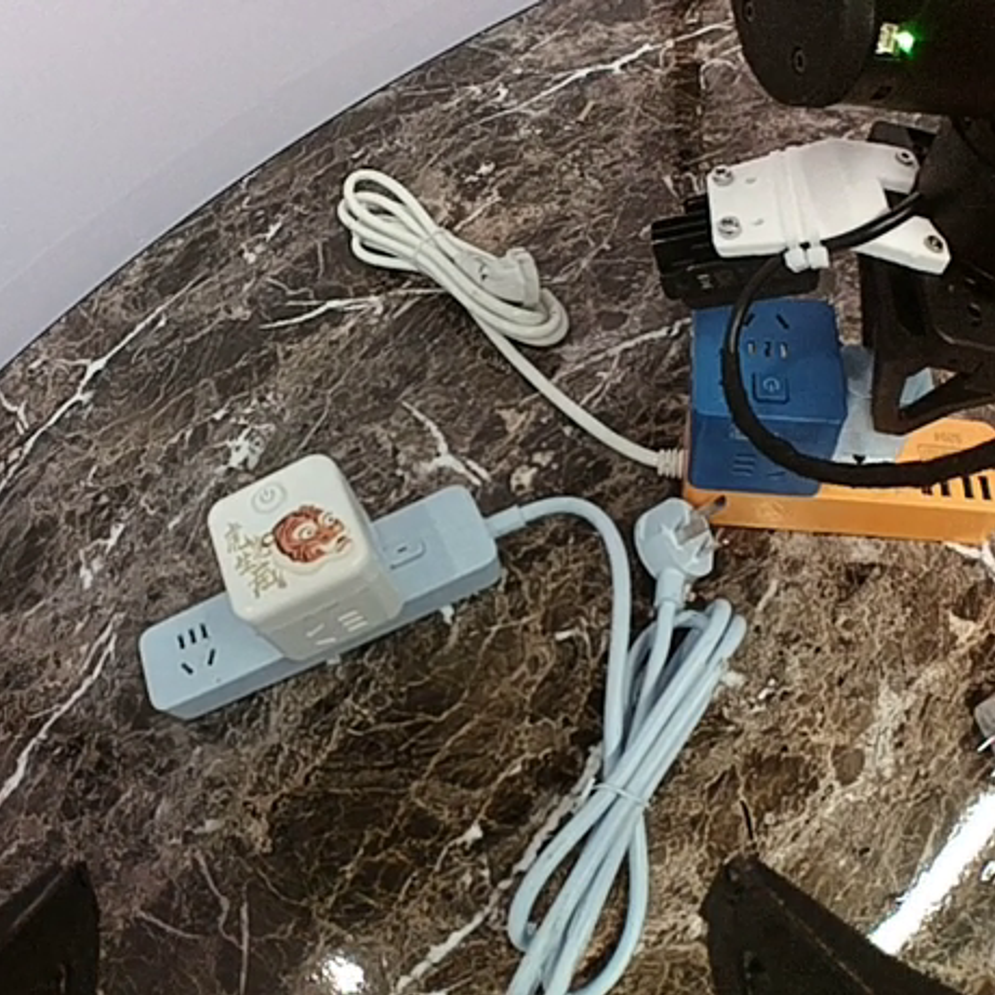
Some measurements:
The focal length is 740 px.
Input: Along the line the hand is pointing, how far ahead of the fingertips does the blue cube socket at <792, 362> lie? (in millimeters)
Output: 186 mm
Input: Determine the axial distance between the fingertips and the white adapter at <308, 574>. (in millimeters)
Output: 173 mm
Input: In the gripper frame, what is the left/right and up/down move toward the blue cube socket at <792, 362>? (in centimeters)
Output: 14.5 cm right, then 4.2 cm up
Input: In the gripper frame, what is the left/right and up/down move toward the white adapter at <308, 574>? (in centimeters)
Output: 3.4 cm left, then 3.8 cm down
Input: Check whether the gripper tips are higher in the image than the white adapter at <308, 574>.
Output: no
